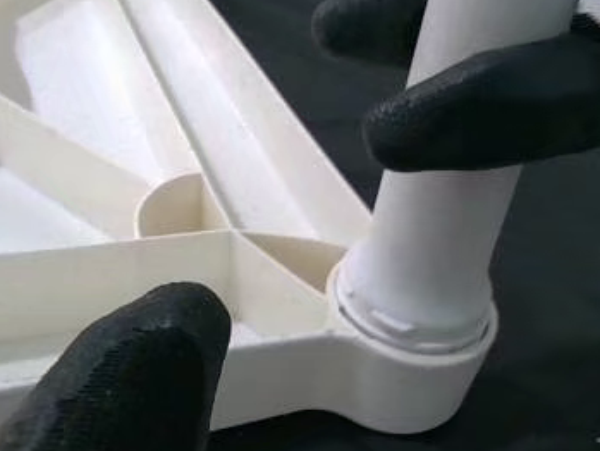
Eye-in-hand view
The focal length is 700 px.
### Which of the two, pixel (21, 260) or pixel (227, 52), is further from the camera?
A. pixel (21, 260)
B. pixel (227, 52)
B.

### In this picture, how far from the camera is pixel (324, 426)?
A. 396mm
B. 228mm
B.

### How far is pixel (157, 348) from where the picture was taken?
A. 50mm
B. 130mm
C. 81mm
C.

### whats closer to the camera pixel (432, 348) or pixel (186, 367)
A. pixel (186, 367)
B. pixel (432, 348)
A.

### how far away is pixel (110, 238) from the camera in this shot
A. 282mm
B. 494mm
A.

